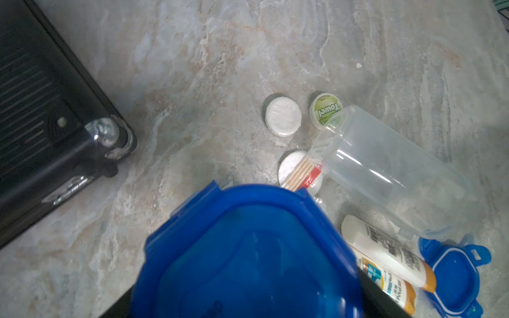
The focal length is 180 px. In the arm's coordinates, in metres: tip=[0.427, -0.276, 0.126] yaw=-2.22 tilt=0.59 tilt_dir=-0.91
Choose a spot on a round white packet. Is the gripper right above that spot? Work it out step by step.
Round white packet: pixel (283, 116)
Where the gripper would land: (234, 218)
Gap right in the image ≈ 0.058 m
Gap up in the image ≈ 0.113 m
Image right, in the arm's axes = (cos(yaw), sin(yaw)) = (cos(-2.22), sin(-2.22)) = (-0.605, -0.797)
Image up, in the arm's axes = (-sin(yaw), cos(yaw)) = (0.797, -0.605)
Move = gap right × image right + gap up × image up = 0.058 × (-0.605, -0.797) + 0.113 × (0.797, -0.605) = (0.055, -0.115) m
Target = tip + move = (0.427, -0.276) + (0.055, -0.115) = (0.482, -0.391) m
Distance to move = √(0.055² + (-0.115)²) = 0.127 m
Lined up (within 0.02 m)? 0.127 ≥ 0.02, so no
